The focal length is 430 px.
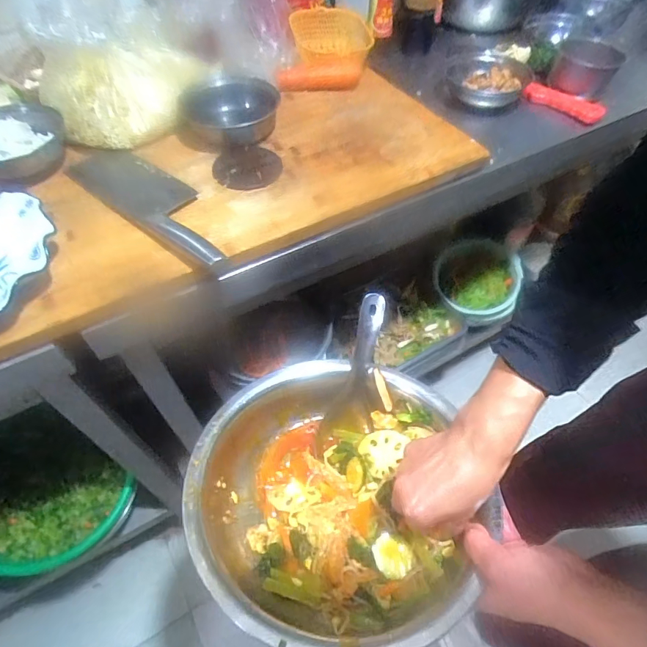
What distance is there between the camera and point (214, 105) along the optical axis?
65.7cm

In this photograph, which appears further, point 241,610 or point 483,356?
point 483,356

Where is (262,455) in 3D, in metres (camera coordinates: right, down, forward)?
(-0.069, 0.150, 0.491)

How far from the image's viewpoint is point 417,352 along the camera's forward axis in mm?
1051

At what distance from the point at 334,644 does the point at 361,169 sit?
51.9 cm

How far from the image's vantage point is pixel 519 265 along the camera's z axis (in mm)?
1175

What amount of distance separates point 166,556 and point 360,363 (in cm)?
87.2

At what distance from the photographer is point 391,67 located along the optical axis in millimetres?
825

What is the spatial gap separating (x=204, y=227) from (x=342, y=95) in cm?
35.9

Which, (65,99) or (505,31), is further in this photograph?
(505,31)

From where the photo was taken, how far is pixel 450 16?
2.897ft

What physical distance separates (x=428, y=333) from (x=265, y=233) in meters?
0.67

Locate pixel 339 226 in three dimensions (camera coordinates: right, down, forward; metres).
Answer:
(0.020, -0.123, 0.548)

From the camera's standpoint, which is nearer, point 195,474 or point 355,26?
point 195,474

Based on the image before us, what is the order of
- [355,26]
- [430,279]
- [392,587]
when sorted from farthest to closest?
[430,279], [355,26], [392,587]

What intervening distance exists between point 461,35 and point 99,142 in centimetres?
77.5

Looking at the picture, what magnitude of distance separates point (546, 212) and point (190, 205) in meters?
1.06

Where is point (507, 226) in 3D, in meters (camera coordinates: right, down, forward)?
(0.518, -0.273, 1.214)

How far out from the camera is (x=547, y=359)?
0.33m

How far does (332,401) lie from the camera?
51.8 cm

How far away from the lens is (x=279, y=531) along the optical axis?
0.43 m

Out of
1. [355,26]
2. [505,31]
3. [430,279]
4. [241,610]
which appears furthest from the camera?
[430,279]

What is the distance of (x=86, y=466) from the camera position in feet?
2.94
